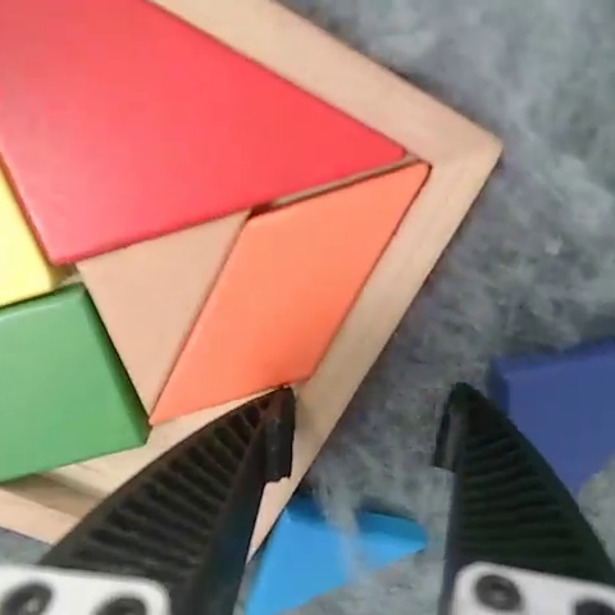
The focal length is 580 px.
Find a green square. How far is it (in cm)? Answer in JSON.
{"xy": [24, 378], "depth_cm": 12.0}
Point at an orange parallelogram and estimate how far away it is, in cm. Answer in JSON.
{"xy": [299, 287], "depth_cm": 11.4}
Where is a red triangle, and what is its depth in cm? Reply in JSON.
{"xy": [146, 114], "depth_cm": 10.3}
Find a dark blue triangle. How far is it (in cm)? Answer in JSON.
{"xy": [595, 391], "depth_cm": 11.9}
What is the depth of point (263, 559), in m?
0.140
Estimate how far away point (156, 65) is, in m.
0.101
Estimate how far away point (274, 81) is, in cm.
10.1
